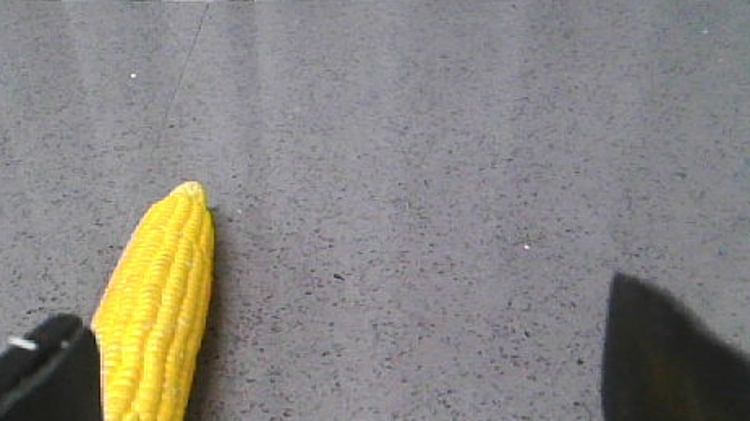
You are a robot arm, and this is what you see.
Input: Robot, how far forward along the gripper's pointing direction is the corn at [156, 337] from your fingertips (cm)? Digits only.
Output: 18.0
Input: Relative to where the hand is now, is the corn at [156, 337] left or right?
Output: left
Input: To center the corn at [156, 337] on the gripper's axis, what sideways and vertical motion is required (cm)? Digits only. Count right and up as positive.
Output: -8.0, -11.6
